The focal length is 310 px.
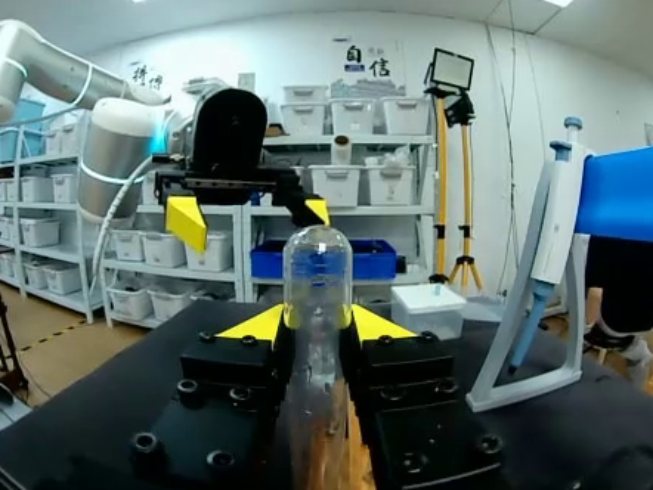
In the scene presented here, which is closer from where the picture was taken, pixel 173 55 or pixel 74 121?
pixel 74 121

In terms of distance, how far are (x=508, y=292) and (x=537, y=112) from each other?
5.304 ft

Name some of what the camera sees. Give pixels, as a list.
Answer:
- tube (316, 272)

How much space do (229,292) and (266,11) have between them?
231.0cm

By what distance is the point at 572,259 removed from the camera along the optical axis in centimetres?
25.5

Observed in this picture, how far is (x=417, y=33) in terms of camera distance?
2094 millimetres

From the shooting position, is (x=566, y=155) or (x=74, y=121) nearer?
(x=566, y=155)

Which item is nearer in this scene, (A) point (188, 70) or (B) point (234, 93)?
(B) point (234, 93)

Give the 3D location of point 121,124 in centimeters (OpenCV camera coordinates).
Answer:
(-25.1, -13.7, 29.9)

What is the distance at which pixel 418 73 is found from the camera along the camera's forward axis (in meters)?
2.145

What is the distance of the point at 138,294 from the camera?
189.2 centimetres

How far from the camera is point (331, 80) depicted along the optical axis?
218.3 centimetres

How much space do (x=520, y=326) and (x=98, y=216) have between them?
2.275 feet

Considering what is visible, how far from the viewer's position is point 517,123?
216.6cm

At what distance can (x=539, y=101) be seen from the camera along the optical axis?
2.129 meters

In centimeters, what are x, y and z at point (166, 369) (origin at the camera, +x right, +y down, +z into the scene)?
(-22.1, 18.5, 37.4)

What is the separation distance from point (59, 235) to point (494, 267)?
163.12 inches

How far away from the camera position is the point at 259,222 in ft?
6.998
